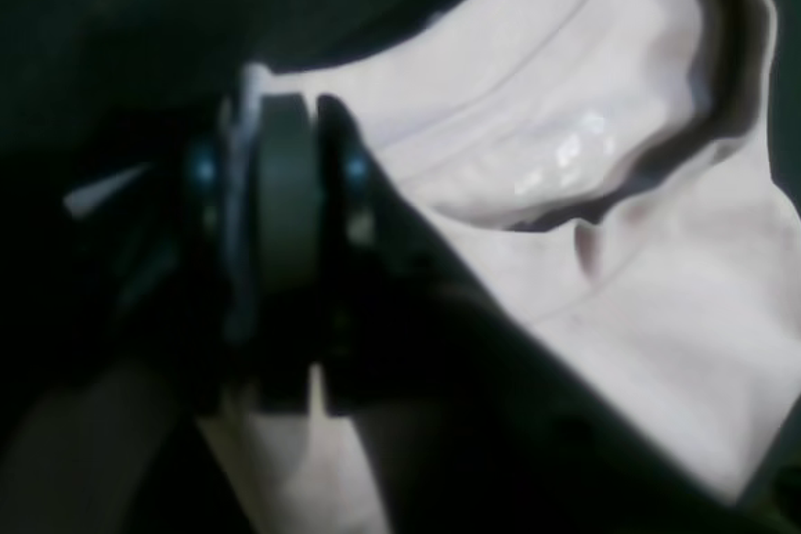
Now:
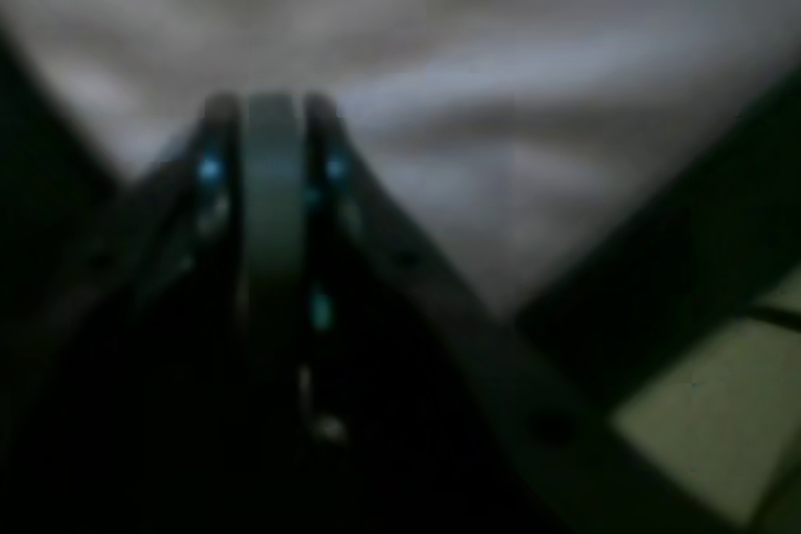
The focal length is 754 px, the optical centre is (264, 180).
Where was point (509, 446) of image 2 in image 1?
on the gripper
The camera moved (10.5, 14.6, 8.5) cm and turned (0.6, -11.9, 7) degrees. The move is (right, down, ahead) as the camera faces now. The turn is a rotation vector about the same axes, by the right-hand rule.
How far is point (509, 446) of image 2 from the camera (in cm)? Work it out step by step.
Match in image 1: it moves with the camera, so can't triangulate
Estimated depth ≈ 6.2 cm
